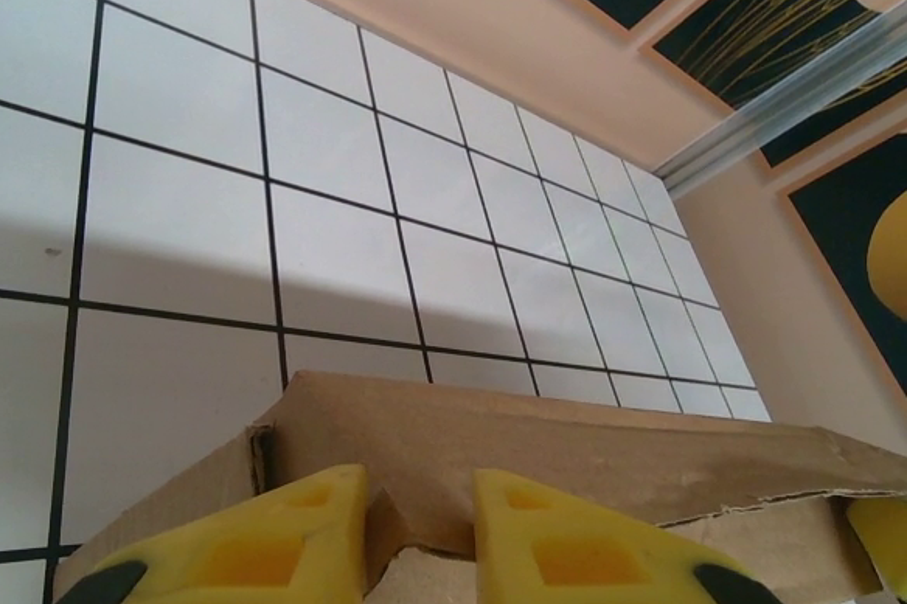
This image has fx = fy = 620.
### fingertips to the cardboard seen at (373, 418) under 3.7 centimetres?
Yes.

